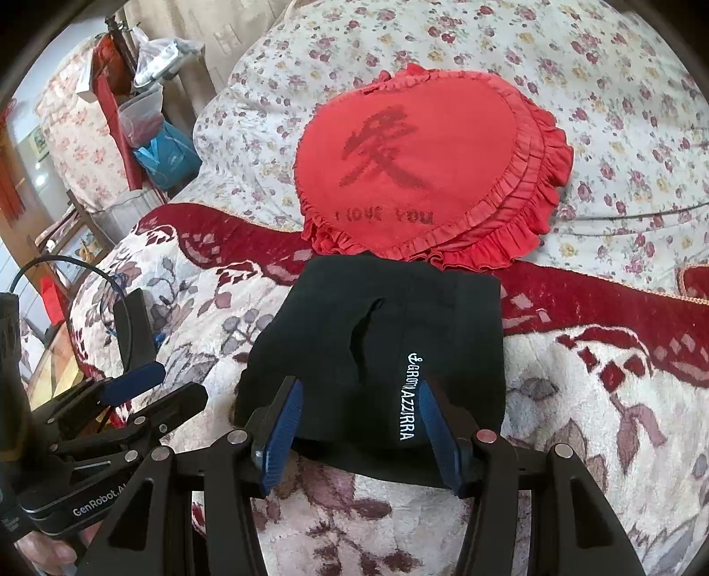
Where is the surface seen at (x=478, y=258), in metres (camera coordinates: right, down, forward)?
(0.143, -0.065, 0.294)

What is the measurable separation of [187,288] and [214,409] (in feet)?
1.00

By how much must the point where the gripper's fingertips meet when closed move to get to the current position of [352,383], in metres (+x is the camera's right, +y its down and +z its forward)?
(-0.004, 0.010, 0.048)

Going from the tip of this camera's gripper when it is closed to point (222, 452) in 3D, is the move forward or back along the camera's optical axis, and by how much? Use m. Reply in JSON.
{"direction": "back", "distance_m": 0.063}

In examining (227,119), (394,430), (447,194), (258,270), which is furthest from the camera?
(227,119)

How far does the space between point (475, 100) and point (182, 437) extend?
52.8 cm

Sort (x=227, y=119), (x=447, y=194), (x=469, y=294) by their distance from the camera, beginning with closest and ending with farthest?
(x=469, y=294) < (x=447, y=194) < (x=227, y=119)

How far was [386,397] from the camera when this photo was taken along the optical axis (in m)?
0.17

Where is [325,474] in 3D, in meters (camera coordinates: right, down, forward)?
(-0.024, 0.123, 0.182)

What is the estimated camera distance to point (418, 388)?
6.52 inches

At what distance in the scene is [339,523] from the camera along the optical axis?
6.14 inches

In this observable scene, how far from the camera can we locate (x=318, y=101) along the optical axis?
0.45 metres

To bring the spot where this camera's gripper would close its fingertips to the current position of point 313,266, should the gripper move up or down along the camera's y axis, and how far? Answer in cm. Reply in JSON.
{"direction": "up", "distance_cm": 8.2}

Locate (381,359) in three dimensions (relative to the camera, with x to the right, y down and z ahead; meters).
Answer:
(0.017, 0.031, 0.185)

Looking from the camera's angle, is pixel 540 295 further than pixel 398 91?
No

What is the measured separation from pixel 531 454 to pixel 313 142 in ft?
1.49

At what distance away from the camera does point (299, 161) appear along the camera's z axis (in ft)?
1.27

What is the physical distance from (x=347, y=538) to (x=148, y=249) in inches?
24.08

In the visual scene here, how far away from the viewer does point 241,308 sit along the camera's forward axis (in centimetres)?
33.3

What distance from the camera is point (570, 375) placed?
172 millimetres

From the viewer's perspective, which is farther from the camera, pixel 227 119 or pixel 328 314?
pixel 227 119

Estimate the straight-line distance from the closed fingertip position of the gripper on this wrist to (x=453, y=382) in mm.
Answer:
73

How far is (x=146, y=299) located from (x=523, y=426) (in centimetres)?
58.3

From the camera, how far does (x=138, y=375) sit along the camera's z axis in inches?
5.88

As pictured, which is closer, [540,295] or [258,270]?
[540,295]

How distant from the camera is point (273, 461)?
0.237 ft

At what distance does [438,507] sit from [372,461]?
0.06 meters
